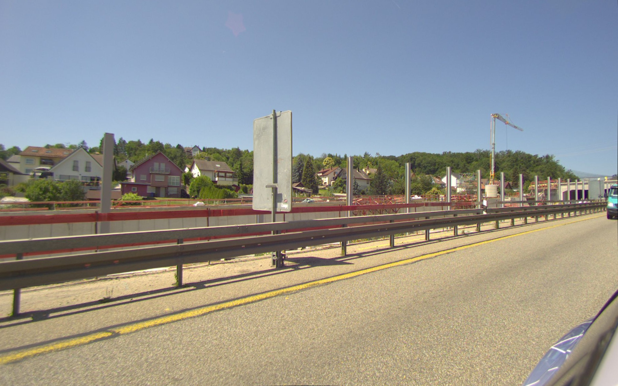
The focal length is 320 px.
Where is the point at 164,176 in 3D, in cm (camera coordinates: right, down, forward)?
(-3238, -294, 7367)

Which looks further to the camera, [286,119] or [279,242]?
[279,242]

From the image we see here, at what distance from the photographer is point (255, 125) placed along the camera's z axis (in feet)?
24.1

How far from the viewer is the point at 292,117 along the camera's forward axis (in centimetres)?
658

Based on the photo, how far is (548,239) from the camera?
10244mm

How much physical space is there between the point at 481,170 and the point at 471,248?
62.2ft

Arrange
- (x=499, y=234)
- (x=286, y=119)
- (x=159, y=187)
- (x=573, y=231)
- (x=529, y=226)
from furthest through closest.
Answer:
(x=159, y=187) > (x=529, y=226) > (x=573, y=231) > (x=499, y=234) > (x=286, y=119)

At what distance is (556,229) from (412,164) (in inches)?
291

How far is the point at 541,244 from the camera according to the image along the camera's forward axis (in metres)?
9.23

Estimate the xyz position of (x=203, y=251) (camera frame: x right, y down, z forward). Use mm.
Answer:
(-10070, 5951, 31814)

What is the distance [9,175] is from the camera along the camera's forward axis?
202 ft

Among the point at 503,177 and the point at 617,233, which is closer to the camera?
the point at 617,233

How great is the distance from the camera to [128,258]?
2754 cm

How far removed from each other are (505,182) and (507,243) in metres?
22.1

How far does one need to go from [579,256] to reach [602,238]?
4.61m

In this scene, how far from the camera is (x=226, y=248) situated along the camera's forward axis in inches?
1313

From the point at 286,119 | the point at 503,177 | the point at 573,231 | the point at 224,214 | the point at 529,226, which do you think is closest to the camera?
the point at 286,119

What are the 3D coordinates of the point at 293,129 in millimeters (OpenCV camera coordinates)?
(-240, -1175, 6531)

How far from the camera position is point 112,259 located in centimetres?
2682

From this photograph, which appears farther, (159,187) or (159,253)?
(159,187)

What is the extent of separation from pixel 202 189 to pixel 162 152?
14296 mm

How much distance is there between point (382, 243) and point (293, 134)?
4.77 meters

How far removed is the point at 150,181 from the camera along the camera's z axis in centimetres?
7228
